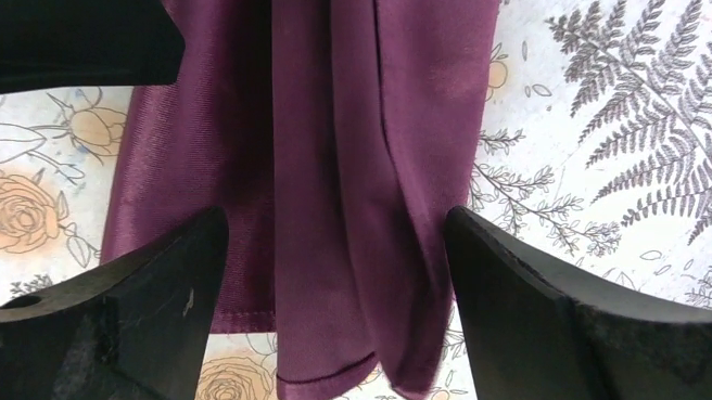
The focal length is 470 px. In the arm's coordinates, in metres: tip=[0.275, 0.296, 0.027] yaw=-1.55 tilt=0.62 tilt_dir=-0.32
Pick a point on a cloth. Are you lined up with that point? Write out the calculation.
Cloth: at (308, 129)
Spot straight below the gripper: (335, 216)
Gap right in the image ≈ -0.007 m
Gap up in the image ≈ 0.030 m
Image right, in the arm's axes = (cos(yaw), sin(yaw)) = (cos(-1.55), sin(-1.55)) = (0.021, -1.000)
Image up, in the arm's axes = (-sin(yaw), cos(yaw)) = (1.000, 0.021)
Move = gap right * image right + gap up * image up = -0.007 * (0.021, -1.000) + 0.030 * (1.000, 0.021) = (0.030, 0.008) m
Target = tip + move = (0.275, 0.296) + (0.030, 0.008) = (0.305, 0.304) m
Distance to move = sqrt(0.030^2 + 0.008^2) = 0.031 m
Lined up (within 0.02 m)? 0.031 >= 0.02, so no
